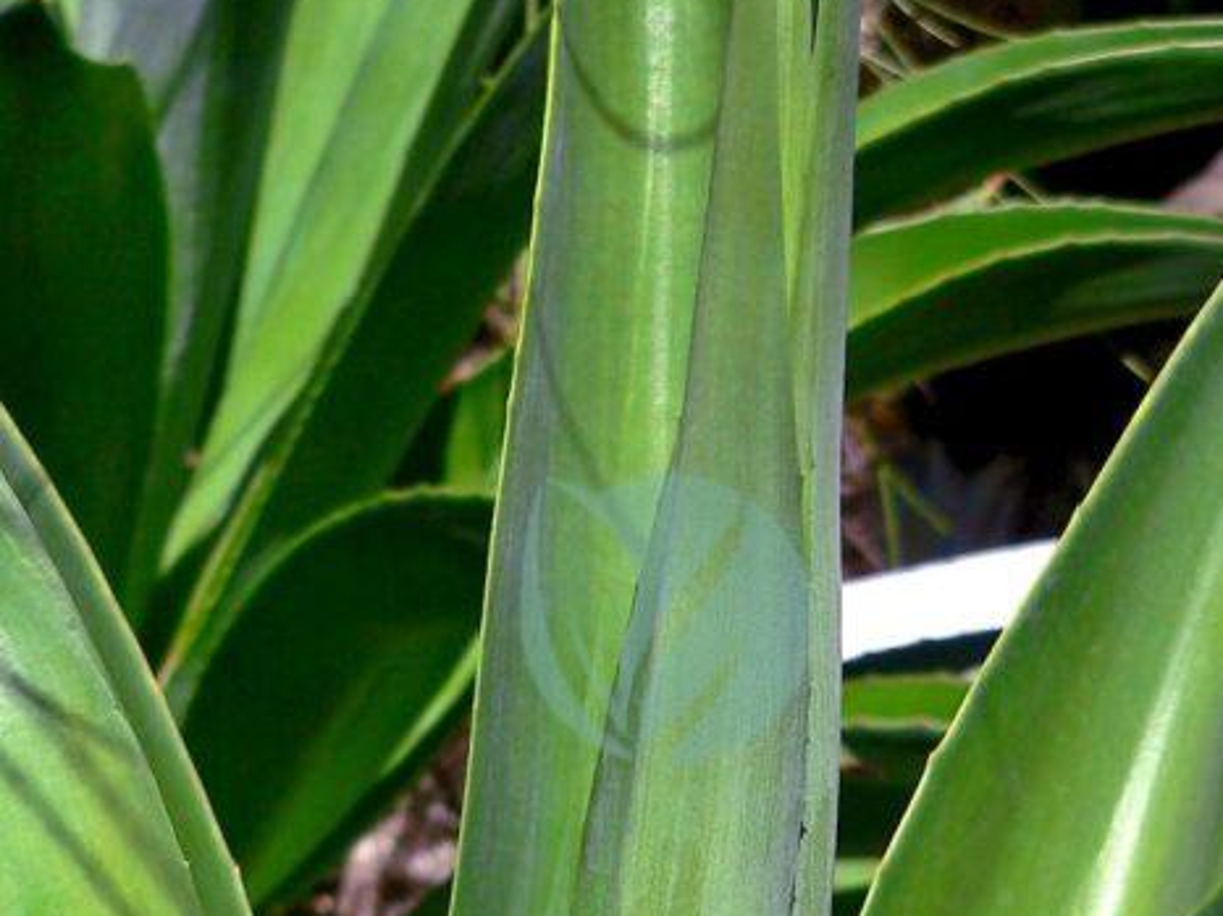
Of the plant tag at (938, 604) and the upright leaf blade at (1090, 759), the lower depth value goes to the upright leaf blade.
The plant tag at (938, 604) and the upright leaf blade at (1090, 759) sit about 39 cm from each other.
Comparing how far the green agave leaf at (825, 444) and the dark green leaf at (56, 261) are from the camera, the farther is the dark green leaf.
